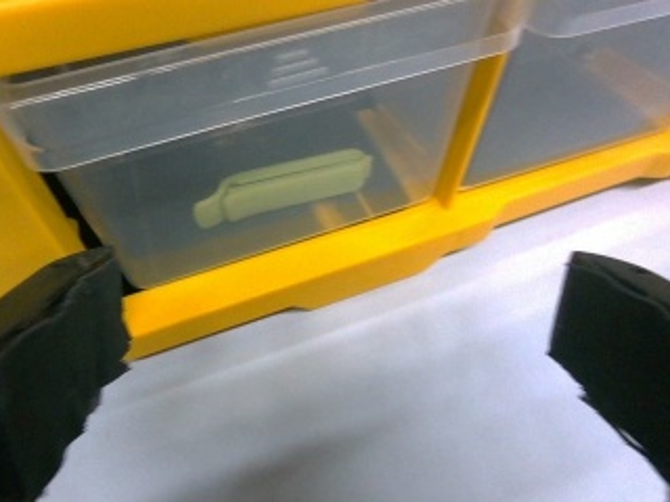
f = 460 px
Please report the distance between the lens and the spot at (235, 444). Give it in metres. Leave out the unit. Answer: 0.141
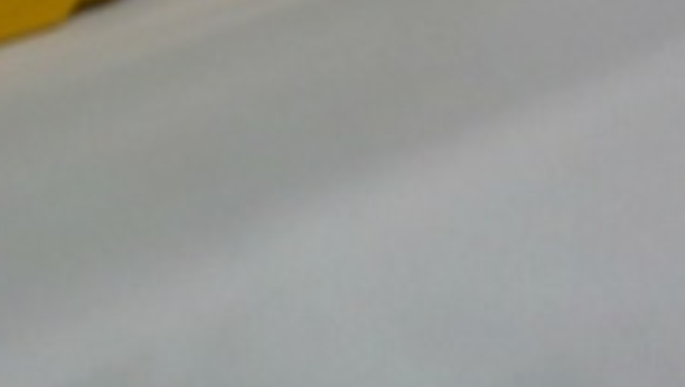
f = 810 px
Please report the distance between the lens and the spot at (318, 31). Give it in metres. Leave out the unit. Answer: 0.290
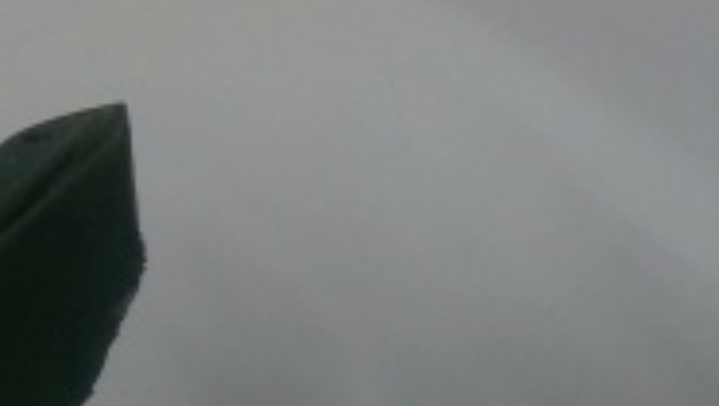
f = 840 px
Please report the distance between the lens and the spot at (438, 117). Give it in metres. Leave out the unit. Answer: 0.196
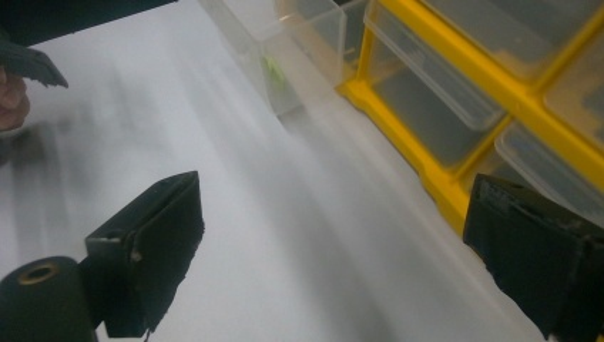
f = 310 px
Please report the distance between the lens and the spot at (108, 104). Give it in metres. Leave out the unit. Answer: 0.312
